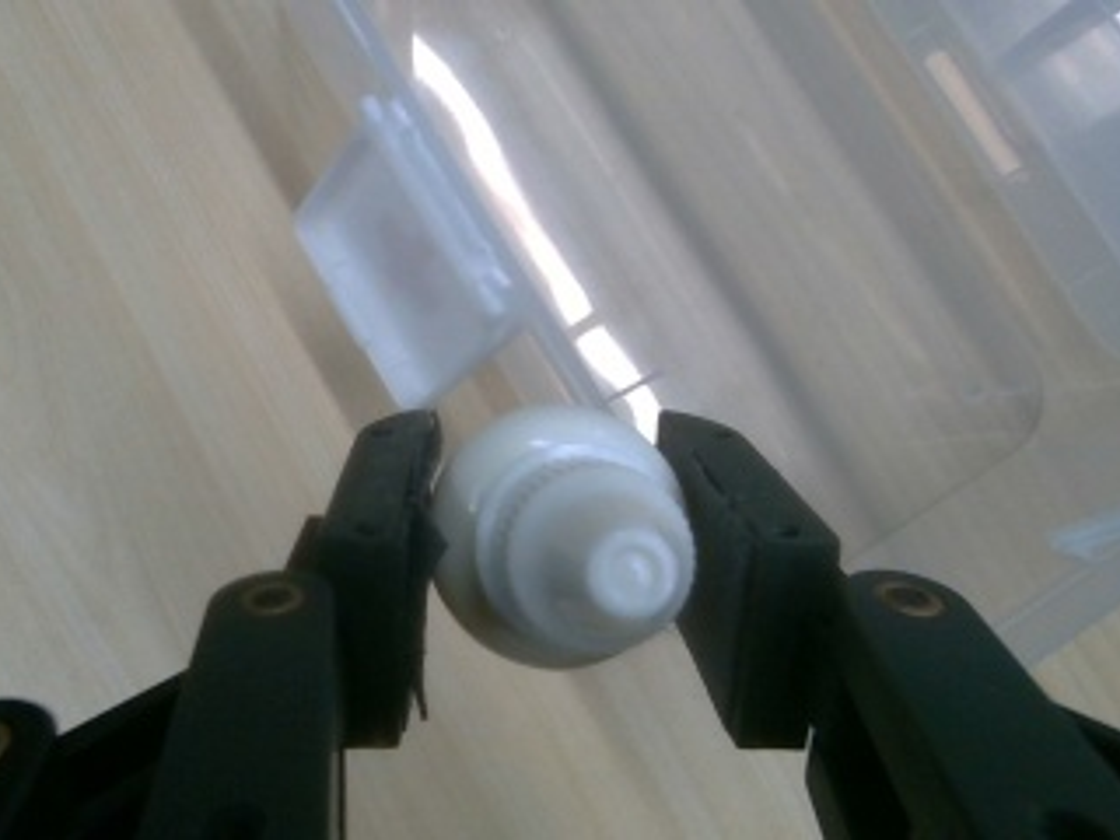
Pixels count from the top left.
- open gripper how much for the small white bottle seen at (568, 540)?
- Roughly 1.1 inches.
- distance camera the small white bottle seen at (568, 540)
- About 2.9 inches from the camera.
